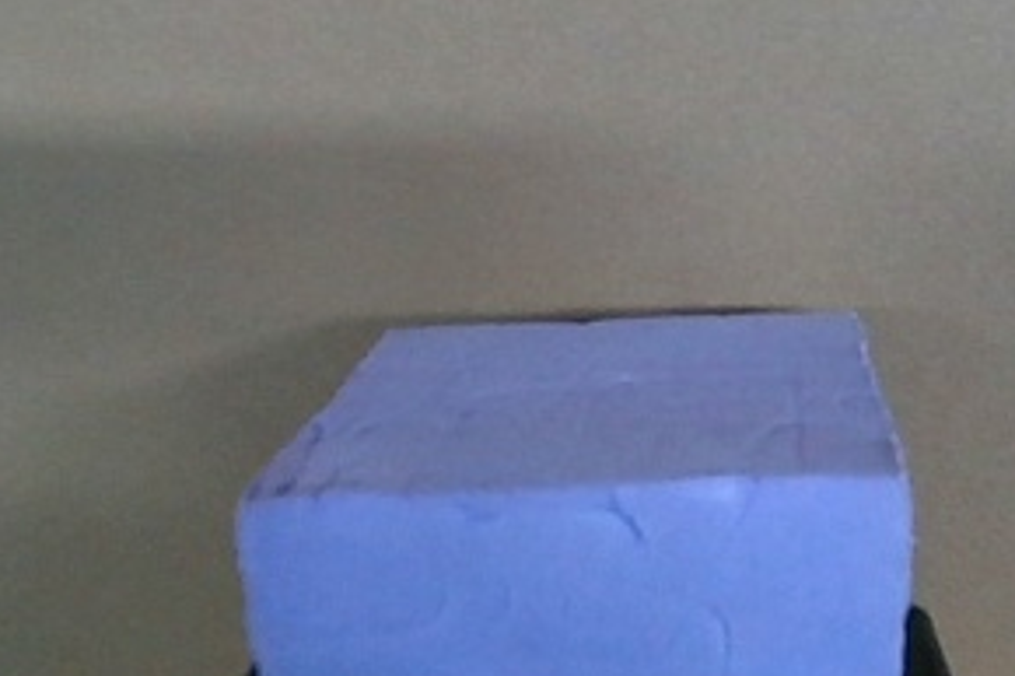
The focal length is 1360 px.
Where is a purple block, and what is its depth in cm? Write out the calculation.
Position in the image: (575, 572)
Edges: (257, 658), (901, 658)
Size in pixels = 901 - 257 = 644 px
True size ~ 6.1 cm
Depth = focal length * true size / size in pixels = 1360 * 6.1 / 644 = 12.9 cm
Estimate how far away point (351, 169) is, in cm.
19.6
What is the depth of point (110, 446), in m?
0.203
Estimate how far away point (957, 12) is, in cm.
19.0
